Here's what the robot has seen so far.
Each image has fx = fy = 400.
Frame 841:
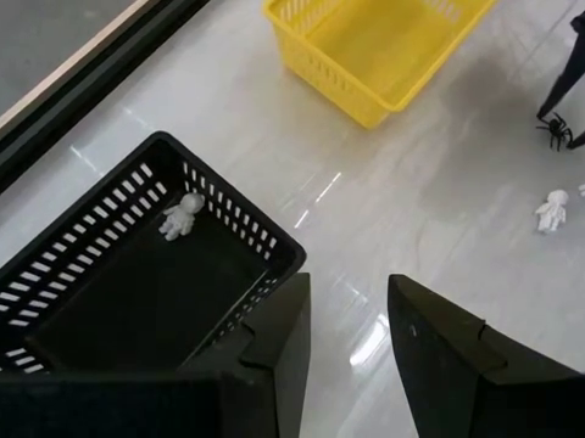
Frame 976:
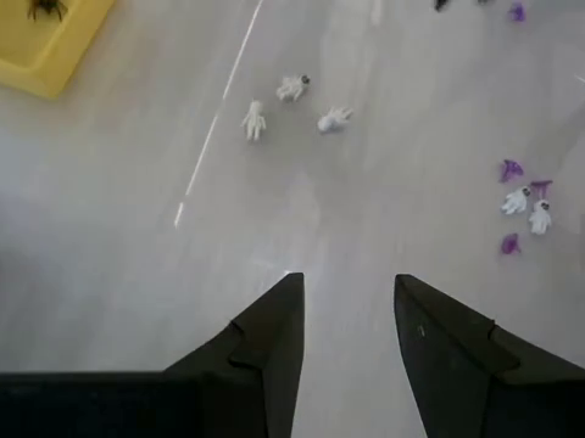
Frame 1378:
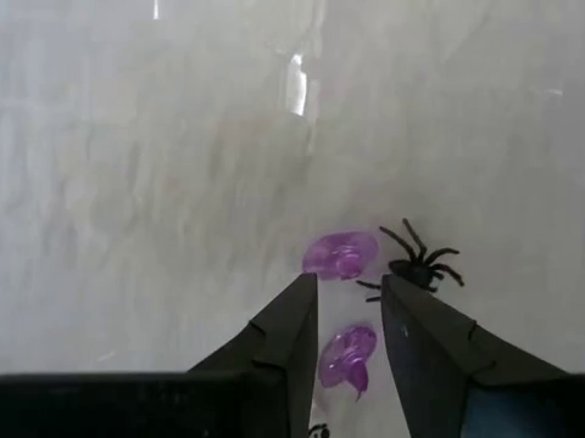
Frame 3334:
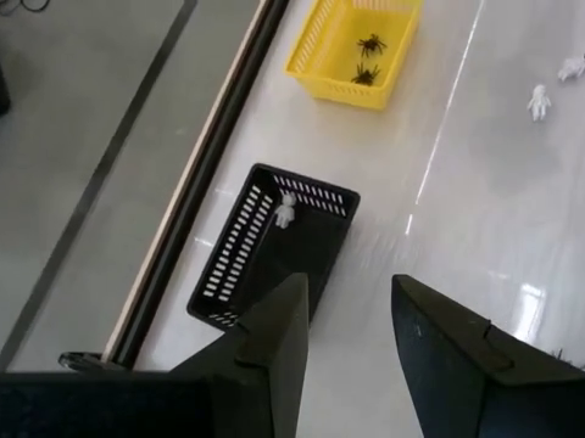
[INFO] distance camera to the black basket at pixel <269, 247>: 41 centimeters
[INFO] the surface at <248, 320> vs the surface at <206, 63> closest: the surface at <248, 320>
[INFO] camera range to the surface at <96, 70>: 192 centimeters
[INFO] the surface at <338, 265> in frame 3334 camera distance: 39 centimeters
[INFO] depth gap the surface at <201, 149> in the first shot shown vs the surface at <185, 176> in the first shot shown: 4 centimeters
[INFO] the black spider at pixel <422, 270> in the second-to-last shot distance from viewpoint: 13 centimeters
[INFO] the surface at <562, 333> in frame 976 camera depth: 35 centimeters
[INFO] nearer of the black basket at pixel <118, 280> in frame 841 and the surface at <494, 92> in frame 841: the black basket at pixel <118, 280> in frame 841
